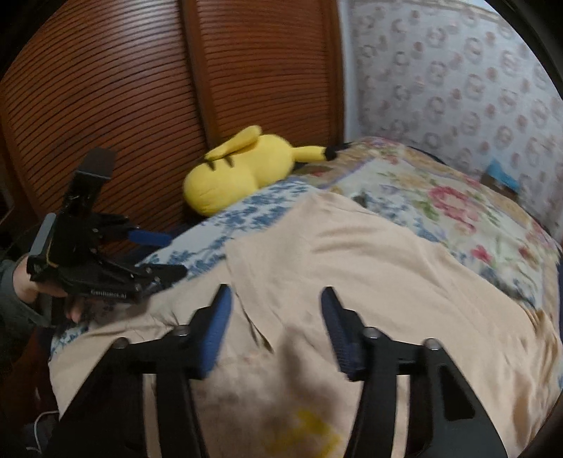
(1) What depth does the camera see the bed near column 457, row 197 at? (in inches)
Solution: Roughly 27.4 in.
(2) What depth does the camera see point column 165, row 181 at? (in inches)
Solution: Roughly 26.6 in.
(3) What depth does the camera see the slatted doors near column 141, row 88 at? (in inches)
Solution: Roughly 18.0 in.
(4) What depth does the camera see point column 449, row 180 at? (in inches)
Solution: Roughly 31.1 in.
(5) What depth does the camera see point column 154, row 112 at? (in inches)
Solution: Roughly 20.9 in.
